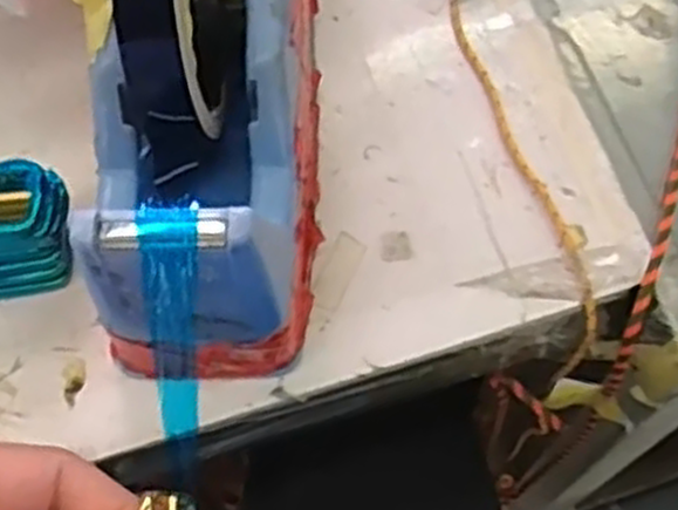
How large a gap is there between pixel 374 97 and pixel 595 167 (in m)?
0.099

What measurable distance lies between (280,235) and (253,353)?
0.044m

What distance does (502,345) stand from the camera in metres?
0.373

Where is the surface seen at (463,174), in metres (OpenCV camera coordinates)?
(0.052, -0.034, 0.390)

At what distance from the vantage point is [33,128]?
41.0cm

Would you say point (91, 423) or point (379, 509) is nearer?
point (91, 423)

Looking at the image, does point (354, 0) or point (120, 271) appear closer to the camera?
point (120, 271)

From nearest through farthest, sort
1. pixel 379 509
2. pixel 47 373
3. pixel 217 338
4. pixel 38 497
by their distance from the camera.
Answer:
pixel 38 497
pixel 217 338
pixel 47 373
pixel 379 509

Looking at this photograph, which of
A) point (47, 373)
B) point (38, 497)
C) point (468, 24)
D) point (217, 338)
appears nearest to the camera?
point (38, 497)

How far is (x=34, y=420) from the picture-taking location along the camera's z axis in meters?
0.356

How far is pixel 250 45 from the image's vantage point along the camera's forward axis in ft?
1.073

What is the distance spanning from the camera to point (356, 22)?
1.398 feet

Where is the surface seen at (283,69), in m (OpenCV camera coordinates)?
(-0.019, -0.066, 0.332)

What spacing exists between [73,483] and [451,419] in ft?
0.925

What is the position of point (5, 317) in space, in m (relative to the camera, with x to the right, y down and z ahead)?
(-0.133, 0.025, 0.374)

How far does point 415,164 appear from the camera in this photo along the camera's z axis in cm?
39.4

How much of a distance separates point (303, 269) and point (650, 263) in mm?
136

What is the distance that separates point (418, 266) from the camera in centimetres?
37.5

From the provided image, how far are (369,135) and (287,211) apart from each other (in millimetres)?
82

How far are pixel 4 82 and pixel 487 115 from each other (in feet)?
0.700

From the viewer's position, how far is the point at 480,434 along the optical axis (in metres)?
0.523

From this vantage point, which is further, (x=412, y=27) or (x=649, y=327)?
(x=412, y=27)

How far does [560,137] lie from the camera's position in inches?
15.50
